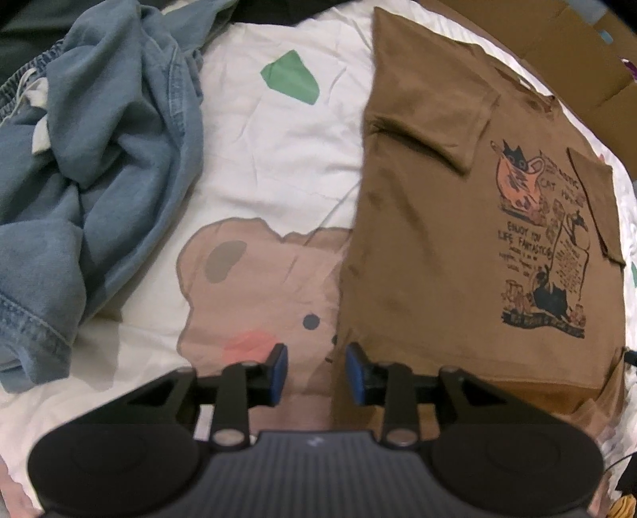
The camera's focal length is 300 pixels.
**what is distance of pixel (570, 297) to the camera
Options: 27.6 cm | 56.2 cm | 114.6 cm | 233.5 cm**
27.6 cm

**what is distance of pixel (245, 201) to the camera
Options: 83.1 cm | 42.9 cm | 160.9 cm | 22.2 cm**
22.2 cm

**what is distance of pixel (66, 346) to the camera
Options: 7.0 cm | 11.1 cm**
11.1 cm

**what is distance of pixel (429, 230) to the camera
Options: 38.4 cm | 60.3 cm | 15.5 cm | 24.4 cm**
24.4 cm

**what is distance of pixel (291, 70) to the camera
Options: 16.4 cm | 24.5 cm**
24.5 cm

**what is distance of pixel (255, 187) to the camera
Options: 69.3 cm | 22.5 cm | 39.5 cm | 121.7 cm**
22.5 cm

**At what distance from the camera does pixel (428, 226) appear?
Options: 24.5 cm | 14.0 cm**
24.5 cm

**If you stretched a string from pixel (428, 226) straight to pixel (429, 230), how long would it be?**
0.4 cm

